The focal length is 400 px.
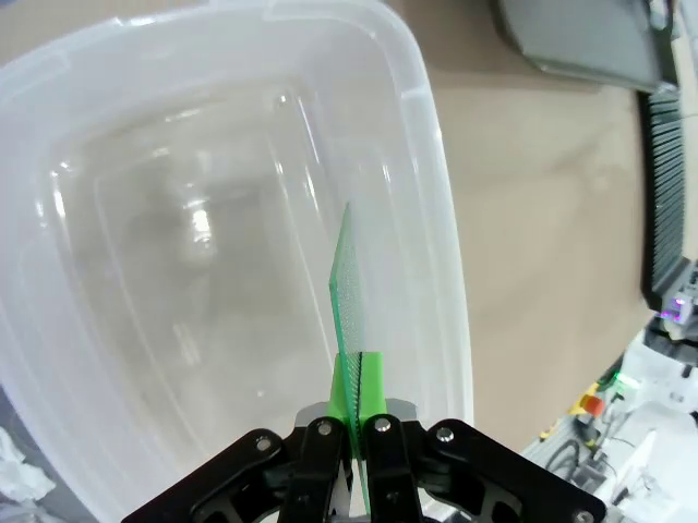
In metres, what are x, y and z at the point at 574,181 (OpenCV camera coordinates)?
(0.253, -0.096, 0.388)

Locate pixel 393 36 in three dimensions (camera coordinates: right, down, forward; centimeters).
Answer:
(2.0, -10.2, 15.4)

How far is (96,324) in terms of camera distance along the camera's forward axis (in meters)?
0.212

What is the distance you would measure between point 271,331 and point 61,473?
205 mm

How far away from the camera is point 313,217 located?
0.263 meters

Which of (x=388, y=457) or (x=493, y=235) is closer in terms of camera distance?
(x=388, y=457)

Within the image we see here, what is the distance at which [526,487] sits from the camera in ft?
0.253

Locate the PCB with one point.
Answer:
(347, 311)

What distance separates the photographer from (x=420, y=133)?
0.176 meters

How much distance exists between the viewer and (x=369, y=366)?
0.441ft

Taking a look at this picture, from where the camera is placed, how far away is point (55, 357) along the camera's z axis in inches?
7.95

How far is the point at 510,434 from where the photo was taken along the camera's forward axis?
437 millimetres

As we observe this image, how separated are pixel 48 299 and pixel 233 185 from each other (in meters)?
0.140

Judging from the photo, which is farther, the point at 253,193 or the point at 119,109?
the point at 253,193

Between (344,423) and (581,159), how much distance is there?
1.382ft

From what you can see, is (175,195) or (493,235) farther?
(493,235)

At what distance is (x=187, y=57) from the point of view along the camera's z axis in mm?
203

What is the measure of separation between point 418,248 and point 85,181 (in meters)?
0.198
